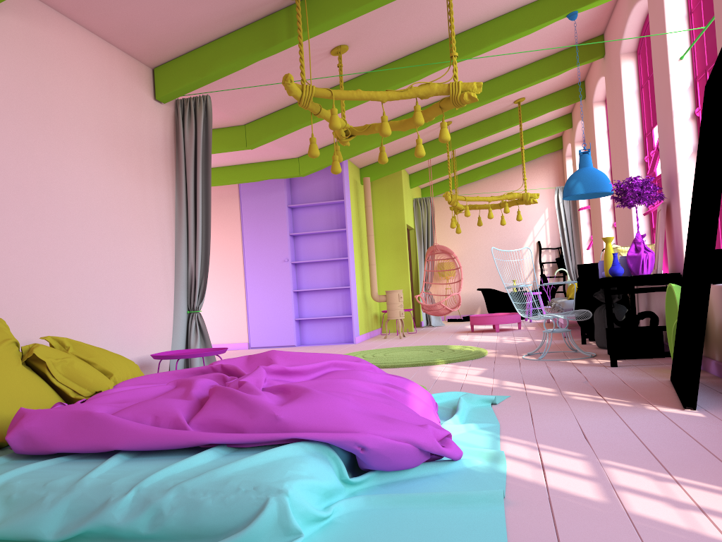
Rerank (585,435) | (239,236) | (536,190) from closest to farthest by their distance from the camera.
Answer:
(585,435)
(239,236)
(536,190)

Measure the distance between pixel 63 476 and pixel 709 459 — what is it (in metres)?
2.68

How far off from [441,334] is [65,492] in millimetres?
9038

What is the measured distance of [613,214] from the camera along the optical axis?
387 inches

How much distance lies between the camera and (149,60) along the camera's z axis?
5.40 metres

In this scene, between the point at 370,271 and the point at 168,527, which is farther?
the point at 370,271

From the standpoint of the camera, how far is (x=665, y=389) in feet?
14.5

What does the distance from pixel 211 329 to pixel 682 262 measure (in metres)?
7.48

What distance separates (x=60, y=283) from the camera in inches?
166

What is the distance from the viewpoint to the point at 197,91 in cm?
627

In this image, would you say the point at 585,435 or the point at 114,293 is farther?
the point at 114,293

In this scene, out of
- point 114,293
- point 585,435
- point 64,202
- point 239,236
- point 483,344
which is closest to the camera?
point 585,435

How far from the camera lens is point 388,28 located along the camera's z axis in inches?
247

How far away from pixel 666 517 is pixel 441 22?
564 cm

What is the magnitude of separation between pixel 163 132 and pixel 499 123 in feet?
22.2

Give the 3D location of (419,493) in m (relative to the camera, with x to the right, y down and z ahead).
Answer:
(0.22, 0.83, 2.41)

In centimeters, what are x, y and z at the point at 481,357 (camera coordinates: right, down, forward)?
(136, 90, 708)

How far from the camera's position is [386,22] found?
6.14 metres

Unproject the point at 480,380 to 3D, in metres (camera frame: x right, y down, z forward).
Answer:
(1.03, 0.88, 5.40)

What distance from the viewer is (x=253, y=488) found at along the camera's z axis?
2129 millimetres

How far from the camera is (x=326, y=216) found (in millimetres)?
10464

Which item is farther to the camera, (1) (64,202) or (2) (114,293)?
(2) (114,293)

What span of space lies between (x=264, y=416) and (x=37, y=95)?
2937 mm
